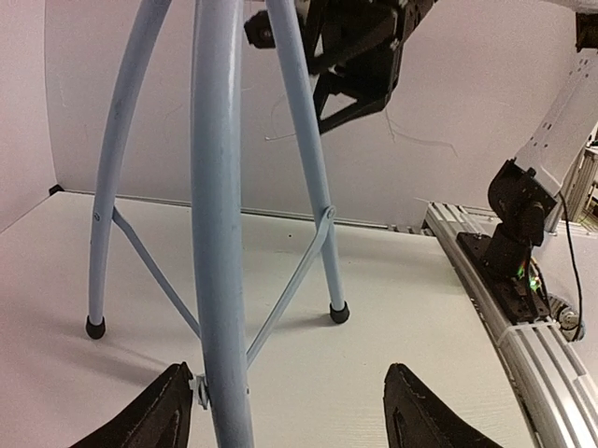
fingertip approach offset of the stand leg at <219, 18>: 0.8 inches
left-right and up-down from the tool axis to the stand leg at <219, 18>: 0.7 inches left, then 4.1 inches up
